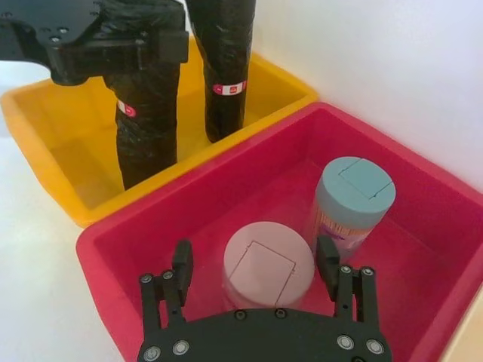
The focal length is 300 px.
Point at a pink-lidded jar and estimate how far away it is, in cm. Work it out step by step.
Position in the image: (268, 260)
Edges: (223, 264), (314, 264)
Span in the image = 314 - 223 = 91 px
Real span ≈ 4.8 cm
Depth = focal length · real span / span in the image = 300 · 4.8 / 91 = 15.8 cm
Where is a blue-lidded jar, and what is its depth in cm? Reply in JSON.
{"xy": [354, 192], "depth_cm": 19.1}
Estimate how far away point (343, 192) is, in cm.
19.0
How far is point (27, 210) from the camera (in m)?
0.264
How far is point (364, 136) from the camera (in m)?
0.255
